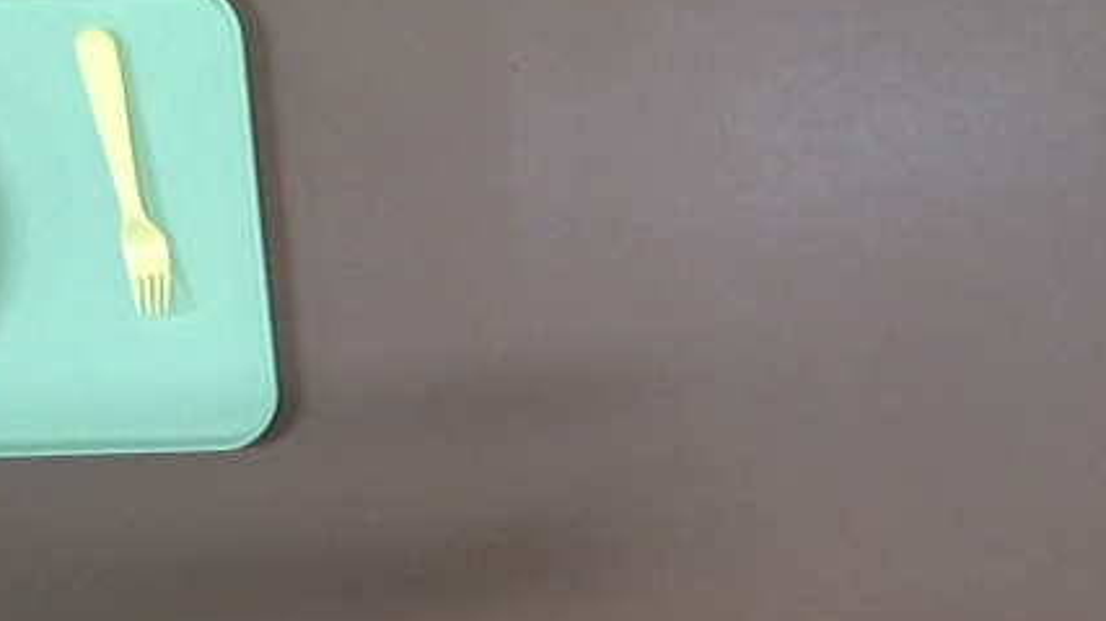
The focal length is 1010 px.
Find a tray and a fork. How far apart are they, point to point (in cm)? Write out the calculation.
Tray: pixel (37, 360), depth ≈ 58.7 cm
Fork: pixel (146, 254), depth ≈ 57.4 cm
Offset across the image ≈ 9.4 cm
Depth offset = 58.7 − 57.4 = 1.3 cm
Total distance = √(offset across the image² + depth offset²) = √(9.4² + 1.3²) = 9.5 cm
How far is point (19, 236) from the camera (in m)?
0.573
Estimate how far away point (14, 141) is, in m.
0.563
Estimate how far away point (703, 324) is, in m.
0.587
